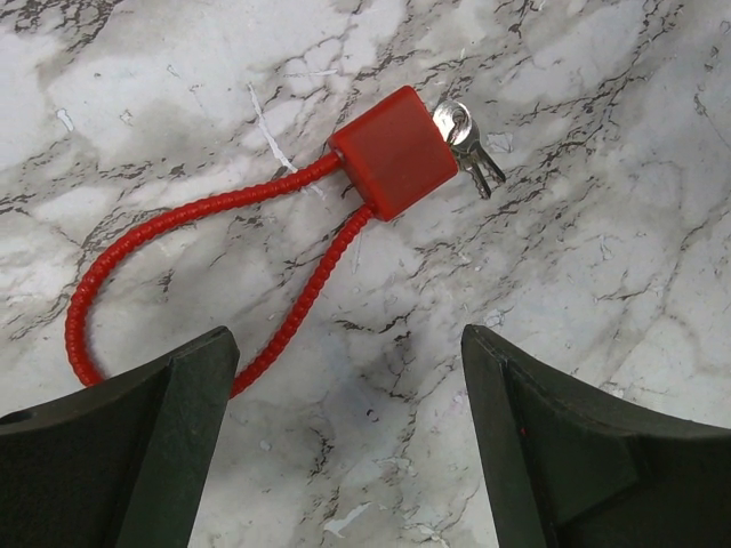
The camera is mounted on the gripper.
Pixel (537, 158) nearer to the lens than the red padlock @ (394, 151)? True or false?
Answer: false
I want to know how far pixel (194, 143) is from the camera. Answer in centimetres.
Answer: The camera is 14.5 centimetres from pixel (194, 143).
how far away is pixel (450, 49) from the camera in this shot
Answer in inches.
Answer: The camera is 6.4 inches from pixel (450, 49).
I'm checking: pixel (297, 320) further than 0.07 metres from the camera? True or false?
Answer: true
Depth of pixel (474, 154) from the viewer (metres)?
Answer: Close to 0.168 metres.
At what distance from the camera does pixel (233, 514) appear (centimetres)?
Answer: Depth: 16.0 centimetres.
